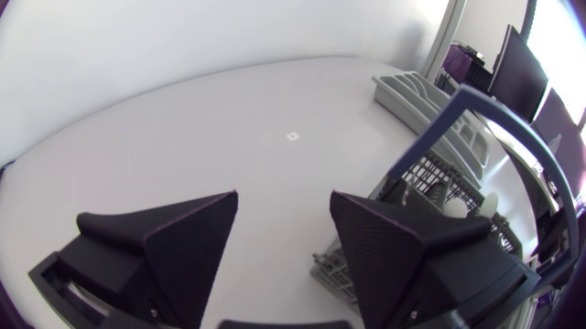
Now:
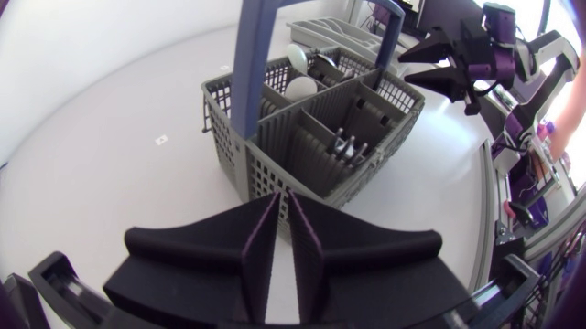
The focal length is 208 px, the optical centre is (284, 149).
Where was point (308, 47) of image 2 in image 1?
[390, 114]
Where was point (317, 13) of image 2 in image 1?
[391, 55]
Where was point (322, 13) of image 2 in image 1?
[396, 55]
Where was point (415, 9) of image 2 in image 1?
[488, 69]
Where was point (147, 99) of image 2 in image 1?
[177, 166]
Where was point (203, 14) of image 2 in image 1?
[269, 37]
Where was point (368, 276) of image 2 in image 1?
on the gripper
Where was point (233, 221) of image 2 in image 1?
on the gripper
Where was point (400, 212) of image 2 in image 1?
out of view
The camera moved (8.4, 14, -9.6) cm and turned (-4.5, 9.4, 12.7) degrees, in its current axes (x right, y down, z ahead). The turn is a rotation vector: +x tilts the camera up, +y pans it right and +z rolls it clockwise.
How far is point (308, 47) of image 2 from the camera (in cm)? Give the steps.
Match in image 1: (390, 114)
Lens distortion: too large to triangulate
Estimated depth ~ 55.1 cm
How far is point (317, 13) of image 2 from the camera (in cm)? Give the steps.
Match in image 1: (391, 55)
Lens distortion: too large to triangulate
Estimated depth ~ 98.6 cm
